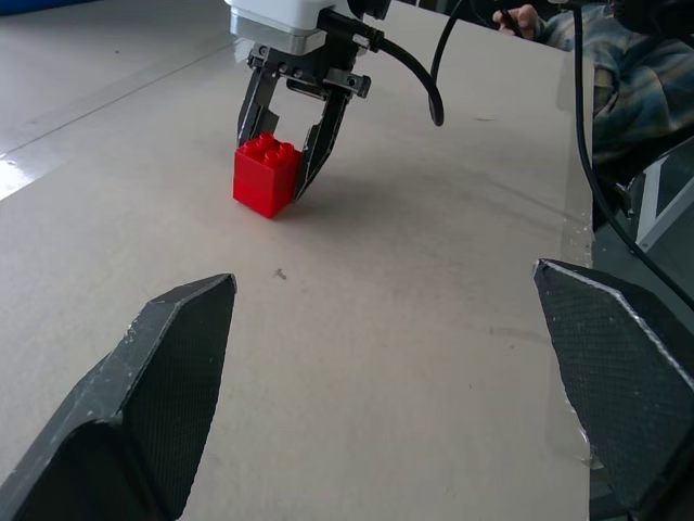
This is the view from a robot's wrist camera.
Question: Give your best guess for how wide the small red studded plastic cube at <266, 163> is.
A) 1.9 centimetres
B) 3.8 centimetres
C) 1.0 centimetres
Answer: B) 3.8 centimetres

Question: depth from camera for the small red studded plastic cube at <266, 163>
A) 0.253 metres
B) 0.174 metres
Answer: A) 0.253 metres

